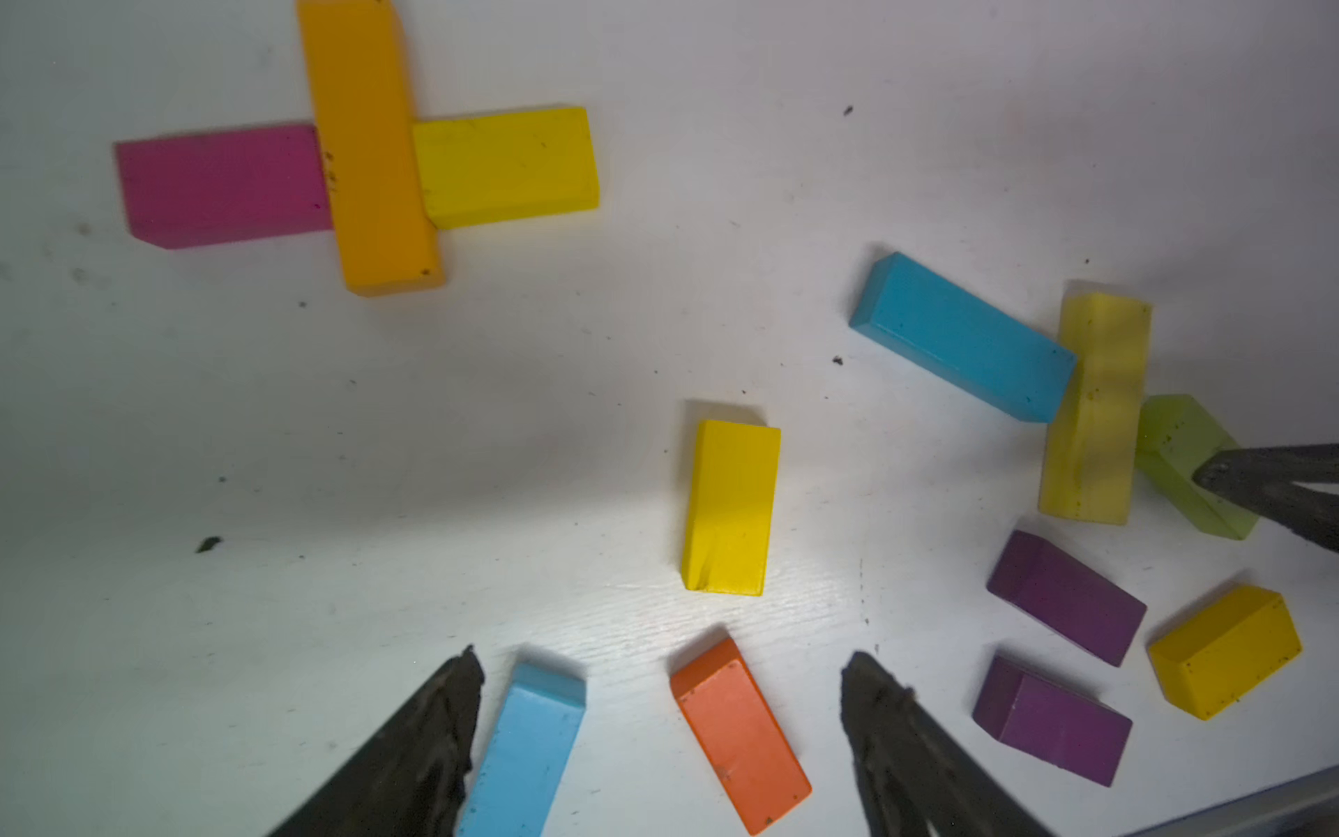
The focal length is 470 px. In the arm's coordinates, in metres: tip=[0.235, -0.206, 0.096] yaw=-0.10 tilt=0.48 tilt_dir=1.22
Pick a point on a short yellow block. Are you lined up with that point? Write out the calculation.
Short yellow block: at (729, 507)
Where the gripper would land: (632, 548)
Offset right in the picture ≈ 0.036 m
Offset up in the picture ≈ 0.017 m
Picture right, in the arm's axes = (cos(yaw), sin(yaw)) = (cos(-0.10), sin(-0.10)) = (0.995, -0.100)
Picture up, in the arm's axes = (-sin(yaw), cos(yaw)) = (0.100, 0.995)
Move = offset right × picture right + offset up × picture up = 0.036 × (0.995, -0.100) + 0.017 × (0.100, 0.995) = (0.038, 0.013) m
Target = tip + move = (0.235, -0.206) + (0.038, 0.013) = (0.273, -0.193) m
Length of the move = √(0.038² + 0.013²) = 0.040 m
Lined up (within 0.02 m)? 0.040 ≥ 0.02, so no
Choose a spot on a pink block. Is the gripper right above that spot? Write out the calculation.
Pink block: at (218, 183)
Where the gripper would land: (632, 548)
Offset right in the picture ≈ -0.136 m
Offset up in the picture ≈ 0.120 m
Picture right, in the arm's axes = (cos(yaw), sin(yaw)) = (cos(-0.10), sin(-0.10)) = (0.995, -0.100)
Picture up, in the arm's axes = (-sin(yaw), cos(yaw)) = (0.100, 0.995)
Move = offset right × picture right + offset up × picture up = -0.136 × (0.995, -0.100) + 0.120 × (0.100, 0.995) = (-0.123, 0.133) m
Target = tip + move = (0.235, -0.206) + (-0.123, 0.133) = (0.112, -0.073) m
Length of the move = √((-0.123)² + 0.133²) = 0.181 m
Lined up (within 0.02 m)? 0.181 ≥ 0.02, so no
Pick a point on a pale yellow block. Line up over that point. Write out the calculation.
Pale yellow block: at (1098, 406)
Where the gripper would land: (632, 548)
Offset right in the picture ≈ 0.193 m
Offset up in the picture ≈ 0.052 m
Picture right, in the arm's axes = (cos(yaw), sin(yaw)) = (cos(-0.10), sin(-0.10)) = (0.995, -0.100)
Picture up, in the arm's axes = (-sin(yaw), cos(yaw)) = (0.100, 0.995)
Move = offset right × picture right + offset up × picture up = 0.193 × (0.995, -0.100) + 0.052 × (0.100, 0.995) = (0.197, 0.032) m
Target = tip + move = (0.235, -0.206) + (0.197, 0.032) = (0.432, -0.174) m
Length of the move = √(0.197² + 0.032²) = 0.200 m
Already lined up (within 0.02 m)? 0.200 ≥ 0.02, so no
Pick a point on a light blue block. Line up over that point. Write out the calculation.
Light blue block: at (524, 754)
Where the gripper would land: (632, 548)
Offset right in the picture ≈ -0.040 m
Offset up in the picture ≈ -0.065 m
Picture right, in the arm's axes = (cos(yaw), sin(yaw)) = (cos(-0.10), sin(-0.10)) = (0.995, -0.100)
Picture up, in the arm's axes = (-sin(yaw), cos(yaw)) = (0.100, 0.995)
Move = offset right × picture right + offset up × picture up = -0.040 × (0.995, -0.100) + (-0.065) × (0.100, 0.995) = (-0.046, -0.061) m
Target = tip + move = (0.235, -0.206) + (-0.046, -0.061) = (0.189, -0.267) m
Length of the move = √((-0.046)² + (-0.061)²) = 0.076 m
Already lined up (within 0.02 m)? 0.076 ≥ 0.02, so no
